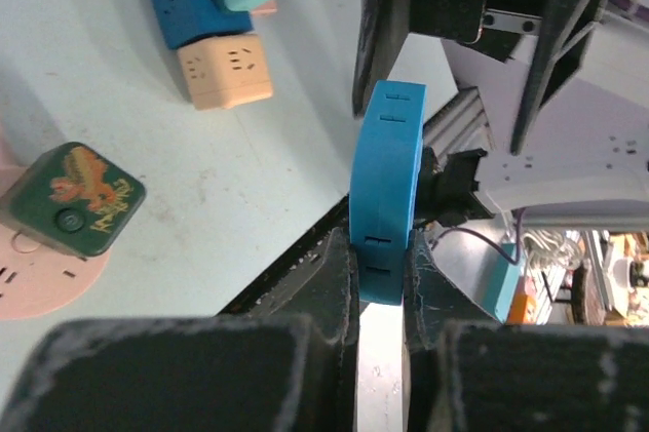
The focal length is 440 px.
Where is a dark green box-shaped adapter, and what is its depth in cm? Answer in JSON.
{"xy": [72, 201], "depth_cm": 26.2}
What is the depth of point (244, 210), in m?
0.45
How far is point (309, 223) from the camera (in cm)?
51.7
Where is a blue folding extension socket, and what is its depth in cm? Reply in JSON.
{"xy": [386, 164], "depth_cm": 11.3}
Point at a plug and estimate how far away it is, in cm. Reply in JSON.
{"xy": [223, 62], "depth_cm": 36.9}
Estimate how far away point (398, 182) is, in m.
0.11
